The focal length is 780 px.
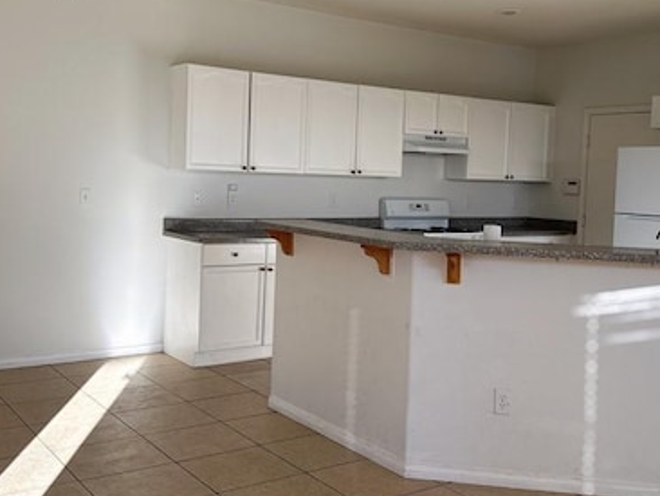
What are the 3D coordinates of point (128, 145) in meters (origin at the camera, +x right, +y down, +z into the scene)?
(-1.42, -0.73, 5.57)

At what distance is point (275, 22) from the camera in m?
6.09

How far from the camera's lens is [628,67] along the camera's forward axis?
6723 mm

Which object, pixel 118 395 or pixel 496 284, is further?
pixel 118 395

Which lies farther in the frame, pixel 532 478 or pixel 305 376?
pixel 305 376

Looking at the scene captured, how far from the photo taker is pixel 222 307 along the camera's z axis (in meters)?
5.47

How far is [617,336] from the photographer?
3.31 metres

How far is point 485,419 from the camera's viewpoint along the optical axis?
11.5 feet

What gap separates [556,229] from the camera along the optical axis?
7346 mm

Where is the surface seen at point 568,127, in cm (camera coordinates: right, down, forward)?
(231, -117, 737)

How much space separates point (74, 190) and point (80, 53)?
93 cm

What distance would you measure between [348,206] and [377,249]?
3155 millimetres

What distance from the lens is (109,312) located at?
18.5 feet

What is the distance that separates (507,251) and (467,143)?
3.84m

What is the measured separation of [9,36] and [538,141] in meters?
4.72

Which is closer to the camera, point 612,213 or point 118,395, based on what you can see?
point 118,395

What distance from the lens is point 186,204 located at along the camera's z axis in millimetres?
5859

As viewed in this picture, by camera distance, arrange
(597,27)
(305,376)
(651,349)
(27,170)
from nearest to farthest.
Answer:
(651,349), (305,376), (27,170), (597,27)

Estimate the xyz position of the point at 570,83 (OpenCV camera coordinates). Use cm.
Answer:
(232, -158, 732)

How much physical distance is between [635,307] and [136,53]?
3855mm

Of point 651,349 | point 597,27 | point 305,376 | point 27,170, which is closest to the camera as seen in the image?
point 651,349

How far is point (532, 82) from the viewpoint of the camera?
770cm

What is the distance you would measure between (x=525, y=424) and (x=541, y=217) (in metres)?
4.58
